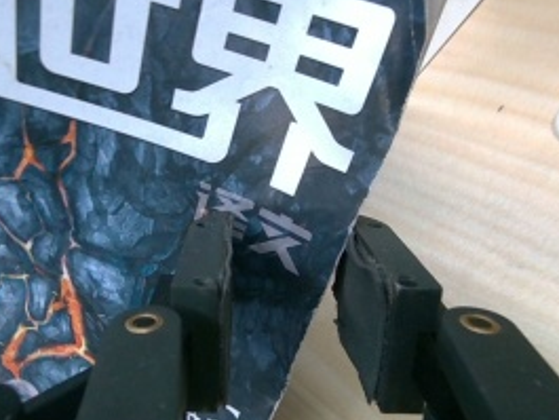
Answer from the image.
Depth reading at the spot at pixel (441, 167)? Approximately 7.1 inches.
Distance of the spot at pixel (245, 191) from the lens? It's roughly 3.6 inches from the lens.
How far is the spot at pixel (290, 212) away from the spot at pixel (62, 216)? About 2.0 inches.
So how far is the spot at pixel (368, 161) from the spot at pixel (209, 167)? approx 1.2 inches
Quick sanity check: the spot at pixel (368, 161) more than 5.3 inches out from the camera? No.
